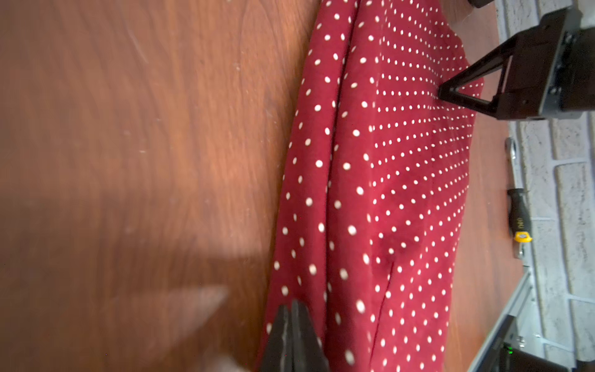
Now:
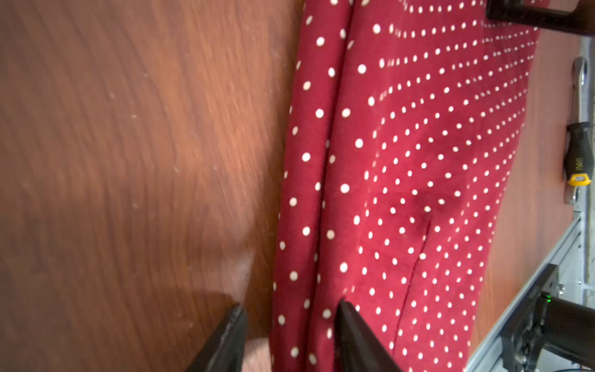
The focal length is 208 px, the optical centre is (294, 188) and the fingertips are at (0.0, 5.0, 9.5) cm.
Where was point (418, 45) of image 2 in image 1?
[383, 117]
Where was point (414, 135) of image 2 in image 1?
[380, 186]
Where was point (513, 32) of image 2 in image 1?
[455, 115]
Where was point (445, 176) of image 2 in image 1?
[406, 223]
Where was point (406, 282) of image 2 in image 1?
[375, 320]
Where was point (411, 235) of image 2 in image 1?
[377, 274]
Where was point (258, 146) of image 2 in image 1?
[247, 186]
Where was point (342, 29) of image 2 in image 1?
[333, 100]
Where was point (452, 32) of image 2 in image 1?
[409, 110]
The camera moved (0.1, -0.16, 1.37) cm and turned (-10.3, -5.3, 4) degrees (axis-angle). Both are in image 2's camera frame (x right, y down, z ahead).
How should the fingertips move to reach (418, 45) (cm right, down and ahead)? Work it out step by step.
Same point in image 1: (383, 117)
Lens distortion: small, but non-square pixels can throw off triangulation
Depth by eye ≈ 11.8 cm
Right of the camera ≈ 7.1 cm
Down from the camera ≈ -7.6 cm
From the fingertips = (right, down, depth) − fingertips = (7.1, -7.6, 11.8) − (0.0, 5.0, 9.5) = (7.1, -12.6, 2.3) cm
Is that point where the fingertips would close? no
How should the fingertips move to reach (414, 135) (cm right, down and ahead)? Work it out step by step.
Same point in image 1: (380, 186)
Lens distortion: small
With the camera's turn undone = (380, 186) rotated by (10.3, 5.3, -4) degrees = (404, 140)
Parallax in x = 404 − 414 = -10 px
Pixels from centre = 404 − 294 = 110 px
Depth = (focal length × move right − pixels from centre × move ahead) / parallax = (208 × 0.1 − 110 × 1.37) / (-10) = (20.8 − 150.7) / (-10) = -129.9 / (-10) = 13.0 cm
Right of the camera ≈ 7.6 cm
Down from the camera ≈ -3.1 cm
From the fingertips = (right, down, depth) − fingertips = (7.6, -3.1, 13.0) − (0.0, 5.0, 9.5) = (7.6, -8.1, 3.5) cm
Is that point where the fingertips would close? no
